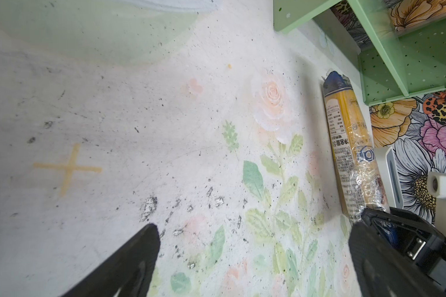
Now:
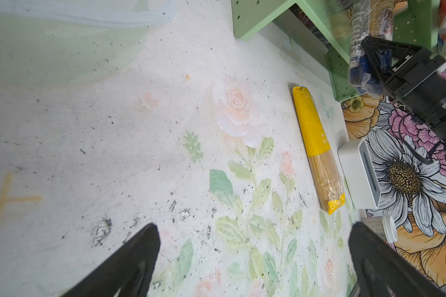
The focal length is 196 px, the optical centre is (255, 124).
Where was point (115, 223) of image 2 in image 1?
[160, 201]
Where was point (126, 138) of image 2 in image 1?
[174, 122]
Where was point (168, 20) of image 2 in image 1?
[216, 7]
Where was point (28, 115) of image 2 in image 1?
[94, 90]
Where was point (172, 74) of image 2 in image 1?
[216, 63]
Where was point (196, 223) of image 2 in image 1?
[228, 211]
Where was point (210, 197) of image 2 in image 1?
[243, 188]
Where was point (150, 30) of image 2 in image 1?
[199, 17]
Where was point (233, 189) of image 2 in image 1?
[263, 183]
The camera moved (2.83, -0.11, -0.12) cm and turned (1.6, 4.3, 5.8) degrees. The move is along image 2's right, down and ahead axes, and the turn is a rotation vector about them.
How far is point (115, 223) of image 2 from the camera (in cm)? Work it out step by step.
Match in image 1: (160, 201)
Lens distortion: small, but non-square pixels can throw off triangulation
Estimated depth ≈ 16.0 cm
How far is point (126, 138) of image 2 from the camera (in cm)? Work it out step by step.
Match in image 1: (174, 122)
Lens distortion: small
Without the rotation = (174, 122) rotated by (-1.6, -4.3, -5.8) degrees = (157, 137)
Disparity in x = 157 - 126 = 31 px
Pixels from centre = 157 - 255 = -98 px
Depth = (focal length · move right - pixels from centre · move ahead) / disparity = (196 · 2.83 - (-98) · (-0.12)) / 31 = (554.68 - 11.76) / 31 = 542.92 / 31 = 17.5 cm
